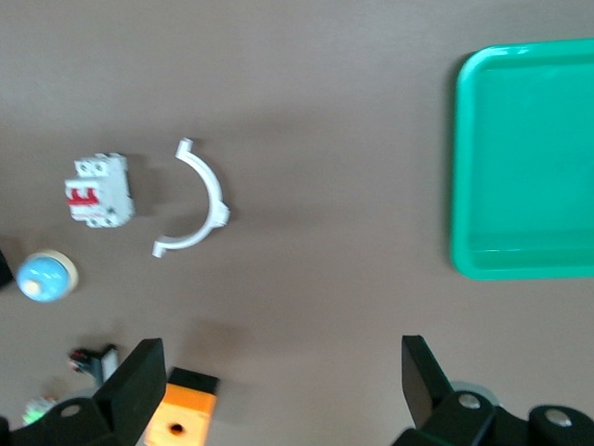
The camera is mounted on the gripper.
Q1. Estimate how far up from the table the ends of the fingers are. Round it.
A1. The tips are 0.33 m up.

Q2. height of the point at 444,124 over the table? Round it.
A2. Its height is 0.00 m.

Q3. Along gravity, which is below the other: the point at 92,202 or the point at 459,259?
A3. The point at 459,259 is lower.

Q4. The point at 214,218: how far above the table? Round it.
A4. It's 0.02 m up.

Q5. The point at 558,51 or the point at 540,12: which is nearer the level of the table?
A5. The point at 540,12 is lower.

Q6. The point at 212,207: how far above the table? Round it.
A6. Its height is 0.02 m.

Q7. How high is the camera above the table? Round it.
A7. The camera is at 0.46 m.

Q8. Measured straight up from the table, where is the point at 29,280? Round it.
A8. It's 0.04 m up.

